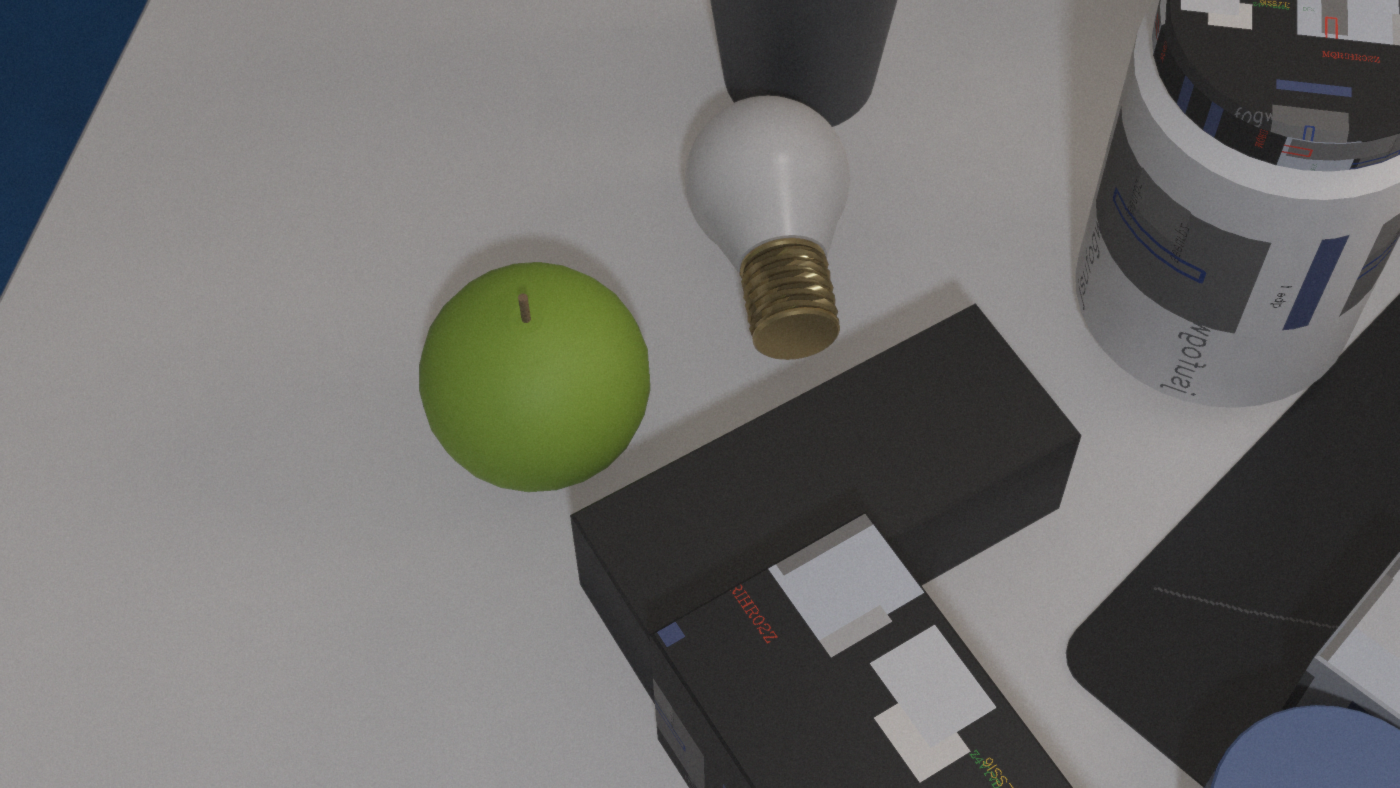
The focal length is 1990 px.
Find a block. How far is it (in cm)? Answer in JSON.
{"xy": [826, 461], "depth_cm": 51.9}
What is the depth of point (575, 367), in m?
0.521
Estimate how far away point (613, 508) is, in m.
0.512
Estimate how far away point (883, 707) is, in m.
0.456
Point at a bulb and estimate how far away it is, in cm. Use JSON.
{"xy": [774, 215], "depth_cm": 56.4}
